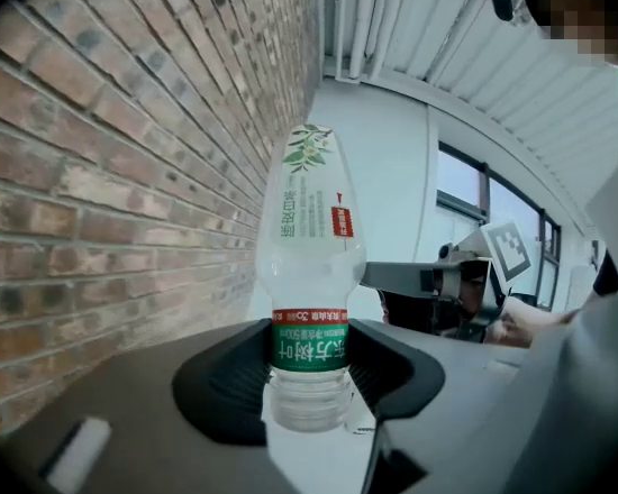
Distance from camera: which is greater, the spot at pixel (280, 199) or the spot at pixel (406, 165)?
My answer is the spot at pixel (406, 165).
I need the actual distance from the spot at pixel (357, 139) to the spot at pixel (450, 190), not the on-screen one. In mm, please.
Roughly 1152 millimeters in a straight line.
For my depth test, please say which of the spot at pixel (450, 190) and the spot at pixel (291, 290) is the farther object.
The farther one is the spot at pixel (450, 190).
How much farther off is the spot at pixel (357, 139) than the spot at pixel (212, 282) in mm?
by 573 millimeters
